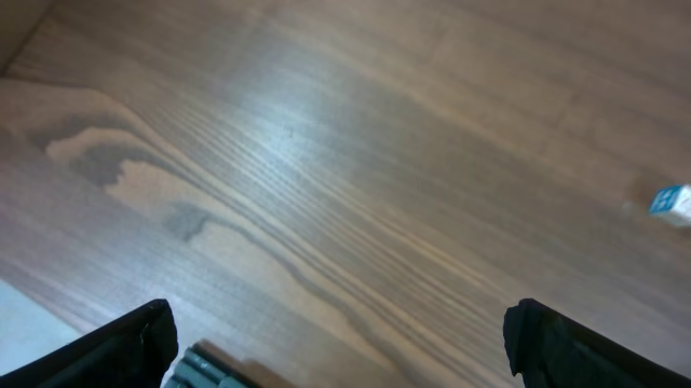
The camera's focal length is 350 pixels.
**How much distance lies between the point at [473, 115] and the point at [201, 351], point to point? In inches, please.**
15.6 in.

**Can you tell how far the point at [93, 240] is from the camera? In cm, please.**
40.1 cm.

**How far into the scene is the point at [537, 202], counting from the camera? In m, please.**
0.381 m.

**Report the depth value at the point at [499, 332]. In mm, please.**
360 mm.

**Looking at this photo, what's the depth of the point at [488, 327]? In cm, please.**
36.1 cm.

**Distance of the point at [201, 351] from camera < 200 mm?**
No.

